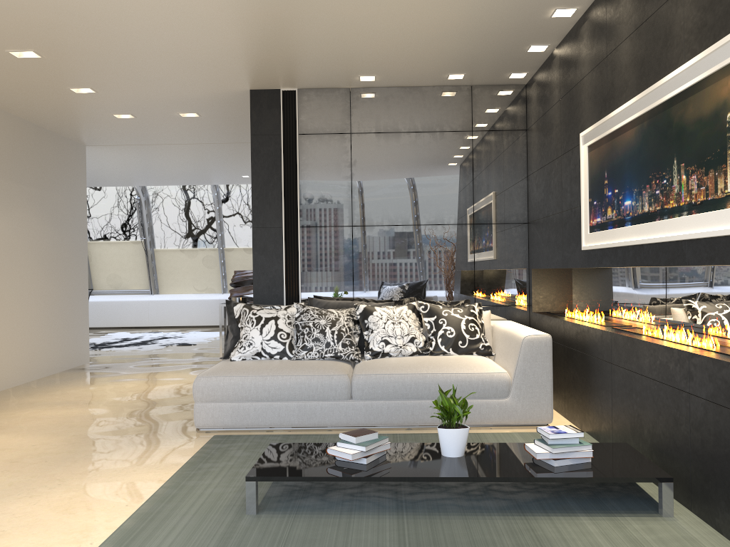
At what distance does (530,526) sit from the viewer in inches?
111

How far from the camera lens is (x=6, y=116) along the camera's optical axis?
662 cm

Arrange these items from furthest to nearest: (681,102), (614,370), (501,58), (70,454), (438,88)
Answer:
(438,88) > (501,58) > (70,454) > (614,370) > (681,102)

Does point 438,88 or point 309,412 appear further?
point 438,88

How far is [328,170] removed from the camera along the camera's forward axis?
5.97m

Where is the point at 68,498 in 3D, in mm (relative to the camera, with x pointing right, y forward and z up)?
(-1549, 3298, -1173)

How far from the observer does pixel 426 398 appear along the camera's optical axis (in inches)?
180

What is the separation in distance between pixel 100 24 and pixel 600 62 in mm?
3373

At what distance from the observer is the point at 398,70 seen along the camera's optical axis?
549 cm

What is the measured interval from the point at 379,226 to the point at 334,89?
4.48ft

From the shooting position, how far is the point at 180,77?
5.57m

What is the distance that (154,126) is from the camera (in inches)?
291

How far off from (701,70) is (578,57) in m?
1.79

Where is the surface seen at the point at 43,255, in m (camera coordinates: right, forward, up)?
(-3.72, 7.33, 0.21)

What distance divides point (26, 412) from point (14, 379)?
1.54 metres

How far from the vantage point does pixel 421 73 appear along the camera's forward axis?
5.58 m

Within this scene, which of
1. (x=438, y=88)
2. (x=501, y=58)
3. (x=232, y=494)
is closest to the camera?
(x=232, y=494)

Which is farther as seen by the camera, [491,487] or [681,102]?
[491,487]

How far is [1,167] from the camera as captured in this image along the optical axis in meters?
6.51

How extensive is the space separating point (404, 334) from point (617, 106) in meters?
2.38

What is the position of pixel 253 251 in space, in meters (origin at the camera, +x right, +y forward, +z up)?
(-1.06, 5.98, 0.21)

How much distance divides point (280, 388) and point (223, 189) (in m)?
9.54

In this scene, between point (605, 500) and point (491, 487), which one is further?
point (491, 487)
